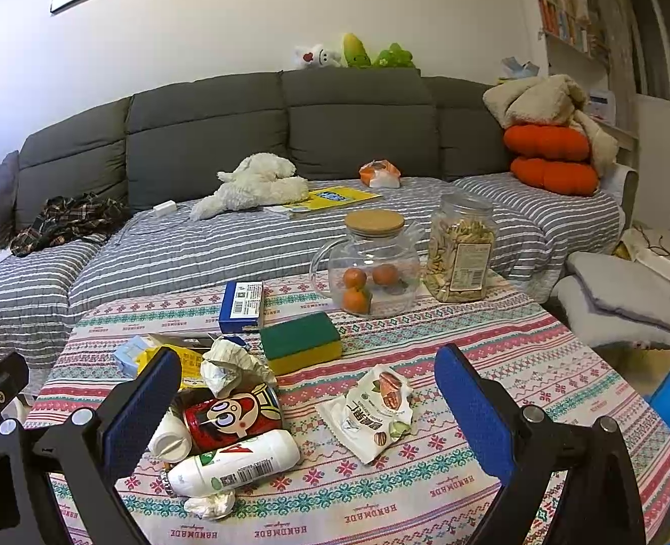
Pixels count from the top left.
the point at (199, 519) distance from viewpoint ... 7.0 in
the point at (208, 93) distance from the point at (469, 118) ... 39.5 in
nearer the camera, the point at (80, 136) or the point at (469, 118) ... The point at (80, 136)
nearest to cam (the point at (208, 93)|the point at (388, 254)) ... The point at (388, 254)
viewer distance to the point at (116, 306) ... 17.1 in
sensor-to-point at (385, 315) distance ... 16.9 in
true distance the point at (80, 136) to the point at (385, 315) ... 46.6 in
